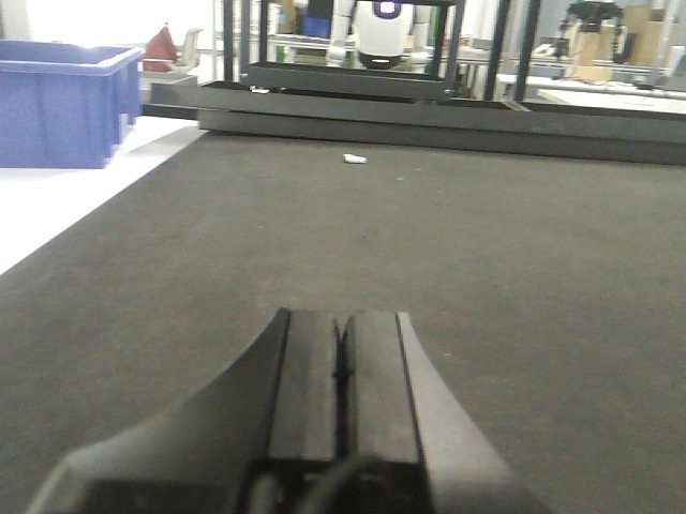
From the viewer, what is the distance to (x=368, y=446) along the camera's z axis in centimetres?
7.7

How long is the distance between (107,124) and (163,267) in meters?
0.491

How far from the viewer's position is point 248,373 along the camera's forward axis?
0.092 meters

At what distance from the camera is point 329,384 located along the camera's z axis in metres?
0.089

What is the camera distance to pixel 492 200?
72.4cm

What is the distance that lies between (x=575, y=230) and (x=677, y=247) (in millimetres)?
109

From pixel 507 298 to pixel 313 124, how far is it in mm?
644

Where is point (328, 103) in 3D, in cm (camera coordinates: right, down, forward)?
(-0.4, -24.7, 100.5)

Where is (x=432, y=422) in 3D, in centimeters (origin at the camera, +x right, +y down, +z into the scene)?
(1.6, 3.0, 8.3)

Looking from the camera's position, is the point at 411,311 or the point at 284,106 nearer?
the point at 411,311

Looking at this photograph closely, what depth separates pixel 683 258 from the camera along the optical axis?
58.0 centimetres

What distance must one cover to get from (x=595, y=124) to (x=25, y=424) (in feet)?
3.290

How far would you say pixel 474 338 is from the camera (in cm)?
39.5

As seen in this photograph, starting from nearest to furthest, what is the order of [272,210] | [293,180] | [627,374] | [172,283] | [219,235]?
[627,374] → [172,283] → [219,235] → [272,210] → [293,180]

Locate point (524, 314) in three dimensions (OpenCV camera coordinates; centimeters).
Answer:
(15.8, 6.6, 43.5)

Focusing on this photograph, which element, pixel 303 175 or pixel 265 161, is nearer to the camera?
pixel 303 175

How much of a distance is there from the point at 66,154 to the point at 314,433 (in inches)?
34.24

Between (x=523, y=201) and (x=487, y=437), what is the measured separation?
48.8 cm

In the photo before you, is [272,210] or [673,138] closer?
[272,210]

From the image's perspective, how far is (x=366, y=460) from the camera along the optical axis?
0.243 ft

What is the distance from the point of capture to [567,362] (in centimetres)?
37.5

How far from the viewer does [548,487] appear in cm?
27.1

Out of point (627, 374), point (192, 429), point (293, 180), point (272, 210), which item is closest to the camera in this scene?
point (192, 429)
